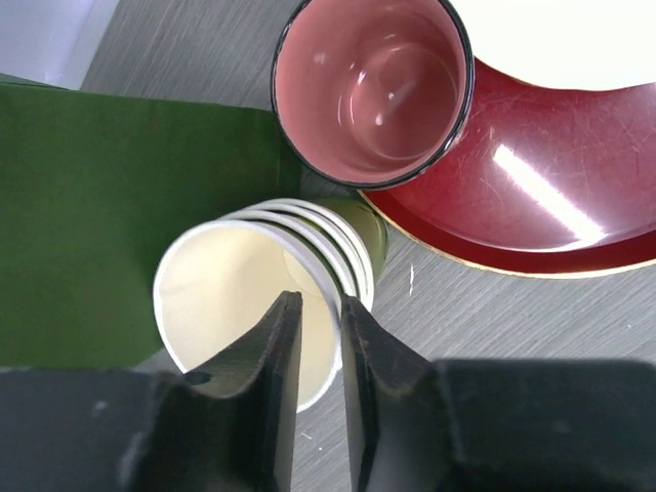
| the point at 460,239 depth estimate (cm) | 27.9 |
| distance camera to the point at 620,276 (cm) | 26.2 |
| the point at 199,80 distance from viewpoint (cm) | 31.9 |
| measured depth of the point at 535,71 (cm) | 20.8 |
